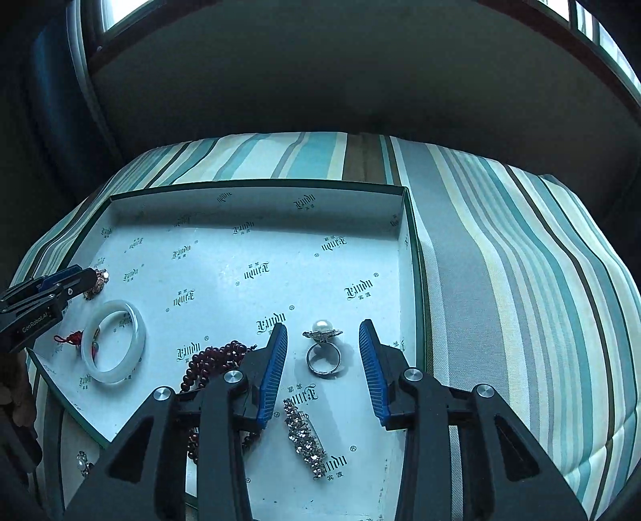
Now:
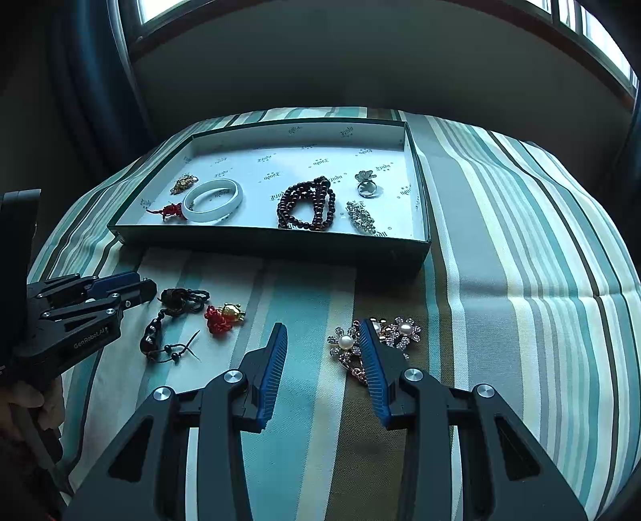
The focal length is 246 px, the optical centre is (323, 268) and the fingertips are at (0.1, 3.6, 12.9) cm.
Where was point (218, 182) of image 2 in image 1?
[119, 304]
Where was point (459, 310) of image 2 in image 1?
out of view
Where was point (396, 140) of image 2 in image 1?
[388, 216]
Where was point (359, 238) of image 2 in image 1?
out of view
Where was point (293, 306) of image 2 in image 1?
out of view
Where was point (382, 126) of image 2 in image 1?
[364, 195]
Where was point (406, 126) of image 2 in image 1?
[405, 195]
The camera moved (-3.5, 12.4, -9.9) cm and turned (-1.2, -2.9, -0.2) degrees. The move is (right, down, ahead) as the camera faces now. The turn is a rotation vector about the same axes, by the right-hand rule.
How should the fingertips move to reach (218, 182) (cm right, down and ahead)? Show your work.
Same point in image 1: (119, 304)
Lens distortion: too large to triangulate
Estimated depth ≈ 25.2 cm
Right of the camera ≈ -12.2 cm
Down from the camera ≈ -9.8 cm
Offset = (right, down, depth) - fingertips = (-12.2, -9.8, 25.2) - (0.1, 3.6, 12.9) = (-12.3, -13.4, 12.3) cm
Is that point where the fingertips would close? no
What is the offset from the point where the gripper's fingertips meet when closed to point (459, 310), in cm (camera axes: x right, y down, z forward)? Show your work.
Same point in image 1: out of view, so can't triangulate
Estimated depth ≈ 15.0 cm
Right of the camera ≈ 9.4 cm
Down from the camera ≈ 3.0 cm
Offset = (right, down, depth) - fingertips = (9.4, 3.0, 15.0) - (0.1, 3.6, 12.9) = (9.3, -0.6, 2.1) cm
Is that point where the fingertips would close? no
